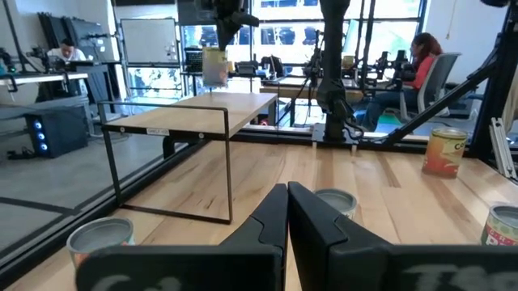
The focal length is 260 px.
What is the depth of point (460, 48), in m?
3.410
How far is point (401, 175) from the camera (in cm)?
58.6
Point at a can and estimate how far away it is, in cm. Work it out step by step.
Pixel: (447, 142)
Endpoints: (438, 175), (450, 128)
Span in pixels = sqrt((450 - 438)^2 + (175 - 128)^2) = 49 px
Physical span: about 10.8 cm
Distance = focal length * physical span / span in pixels = 260 * 10.8 / 49 = 57.3 cm
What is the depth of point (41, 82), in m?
3.115
